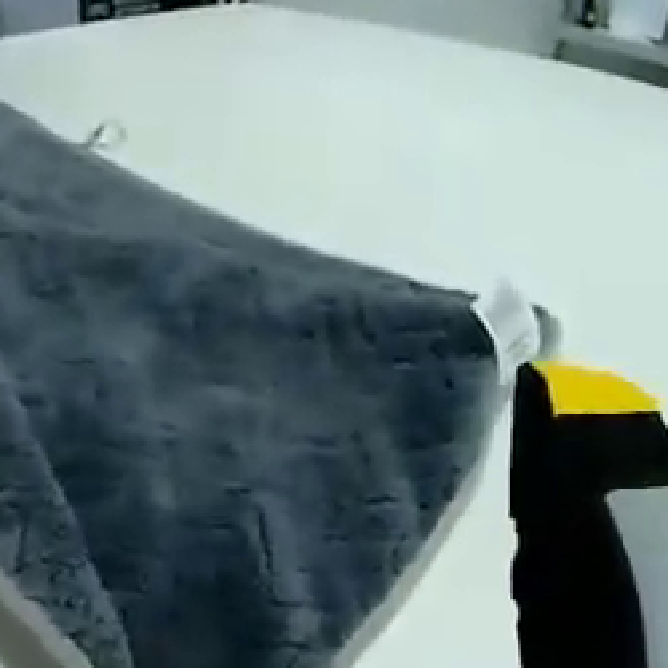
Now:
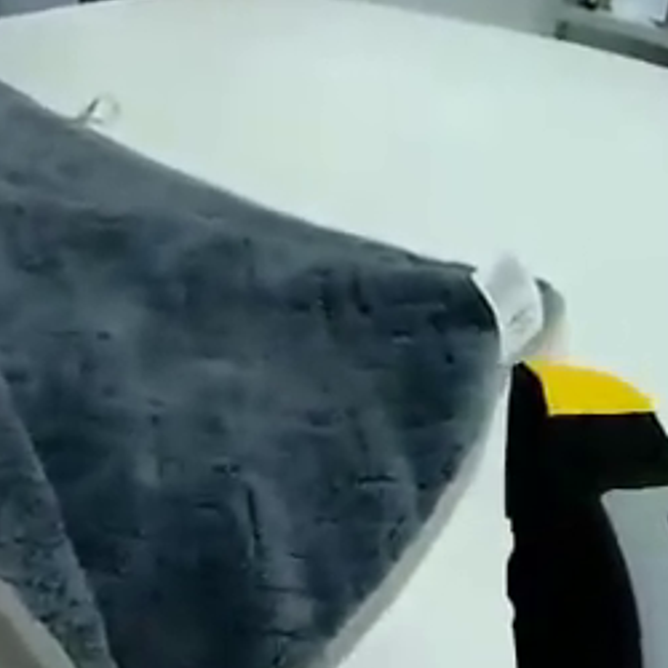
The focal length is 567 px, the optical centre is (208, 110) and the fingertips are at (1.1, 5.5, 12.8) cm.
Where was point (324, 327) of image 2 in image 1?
[329, 353]
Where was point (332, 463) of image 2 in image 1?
[338, 483]
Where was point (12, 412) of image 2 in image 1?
[30, 437]
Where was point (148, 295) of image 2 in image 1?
[159, 321]
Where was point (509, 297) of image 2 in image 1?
[507, 324]
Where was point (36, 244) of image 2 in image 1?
[48, 271]
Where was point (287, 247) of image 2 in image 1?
[294, 277]
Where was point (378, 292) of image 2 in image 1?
[381, 320]
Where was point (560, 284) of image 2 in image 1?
[557, 309]
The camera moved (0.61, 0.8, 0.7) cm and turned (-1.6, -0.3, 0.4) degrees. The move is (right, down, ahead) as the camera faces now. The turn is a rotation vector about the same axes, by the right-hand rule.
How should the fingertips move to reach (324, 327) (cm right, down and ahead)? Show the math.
Match in image 1: (329, 353)
Lens distortion: too large to triangulate
Depth: about 22.4 cm
Right of the camera: about 4.9 cm
Down from the camera: about 9.2 cm
Offset = (right, down, depth) - fingertips = (4.9, 9.2, 22.4) - (1.1, 5.5, 12.8) = (3.8, 3.7, 9.6) cm
Is that point where the fingertips would close? no
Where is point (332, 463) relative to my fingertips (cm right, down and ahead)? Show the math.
Match in image 1: (338, 483)
Lens distortion: too large to triangulate
Depth: about 16.6 cm
Right of the camera: about 4.3 cm
Down from the camera: about 12.3 cm
Offset = (right, down, depth) - fingertips = (4.3, 12.3, 16.6) - (1.1, 5.5, 12.8) = (3.2, 6.8, 3.8) cm
Is that point where the fingertips would close? no
